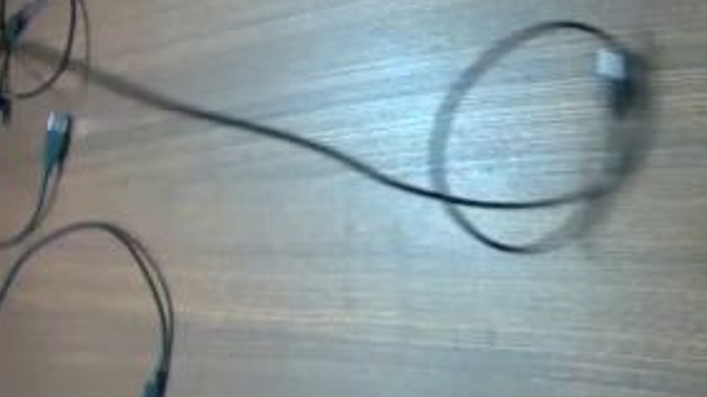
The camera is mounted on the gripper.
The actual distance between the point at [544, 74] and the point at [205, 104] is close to 26.7 centimeters.
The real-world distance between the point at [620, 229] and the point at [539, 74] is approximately 9.9 centimeters.
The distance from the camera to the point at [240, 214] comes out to 59.4 centimeters.
